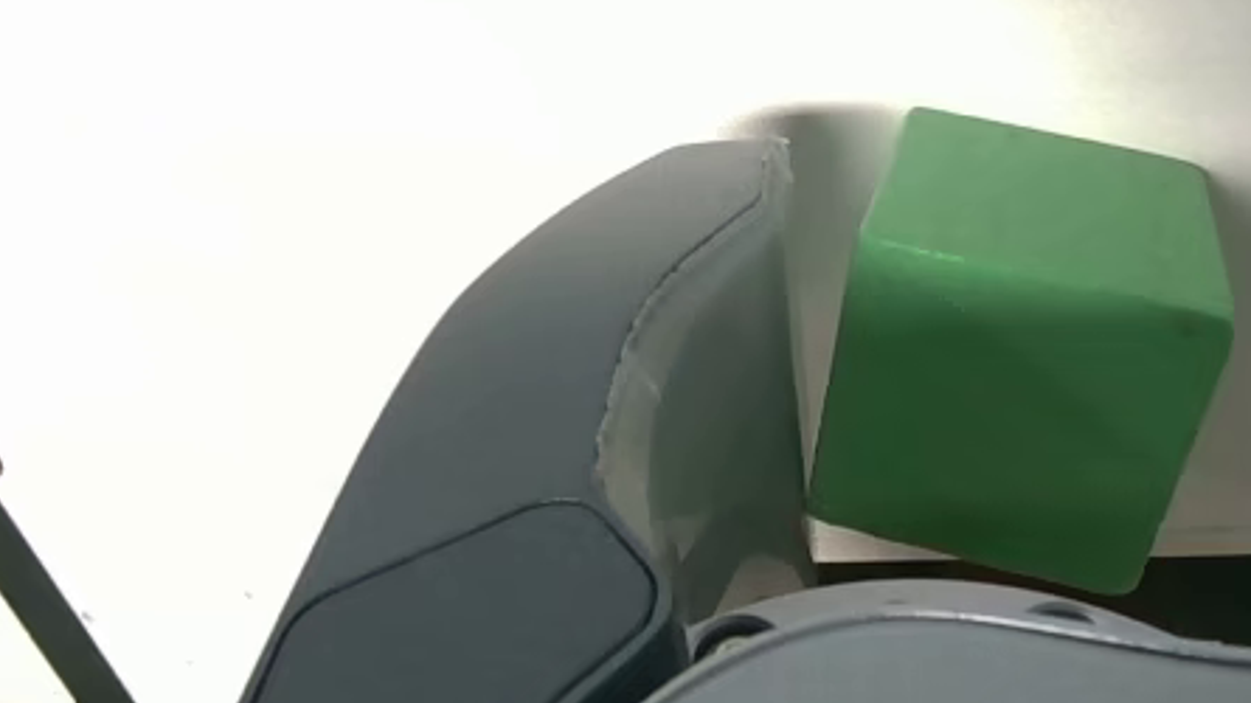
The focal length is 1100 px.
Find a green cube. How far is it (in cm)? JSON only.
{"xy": [1038, 313], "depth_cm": 11.2}
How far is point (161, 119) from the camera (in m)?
0.181
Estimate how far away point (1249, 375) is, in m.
0.155
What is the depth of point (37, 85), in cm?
18.4
